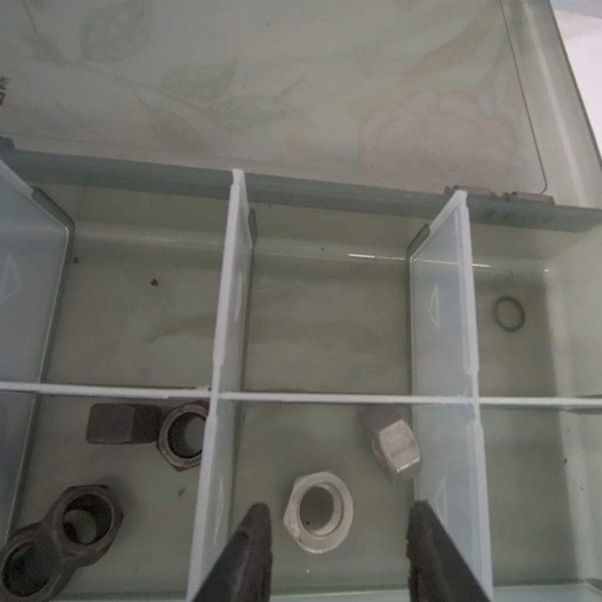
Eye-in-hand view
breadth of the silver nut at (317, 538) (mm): 24
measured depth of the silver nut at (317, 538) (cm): 14
